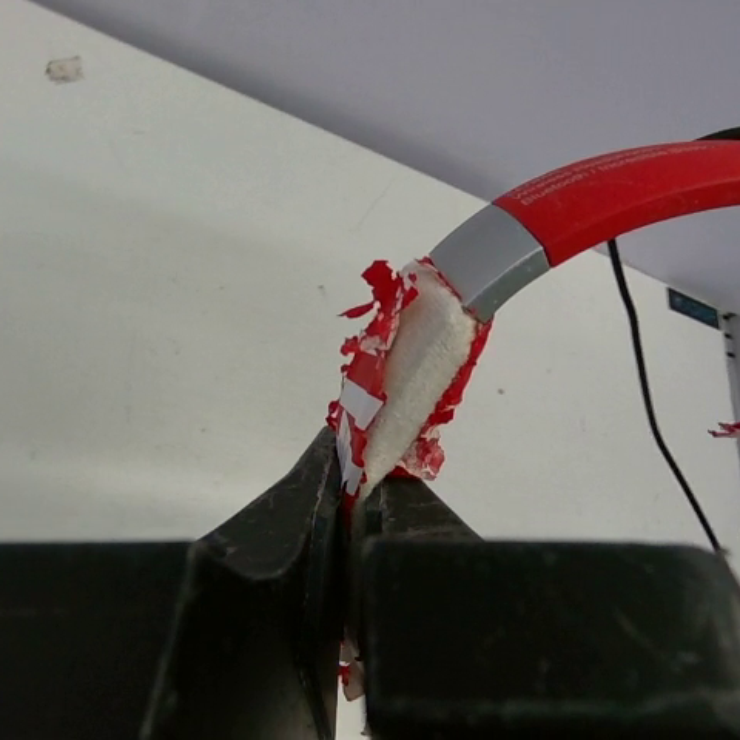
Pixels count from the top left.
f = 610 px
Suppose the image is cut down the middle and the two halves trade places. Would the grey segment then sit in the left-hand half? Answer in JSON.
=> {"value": "yes"}
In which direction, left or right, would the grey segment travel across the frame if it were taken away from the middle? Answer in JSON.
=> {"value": "right"}
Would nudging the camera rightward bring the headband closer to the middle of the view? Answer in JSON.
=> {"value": "yes"}
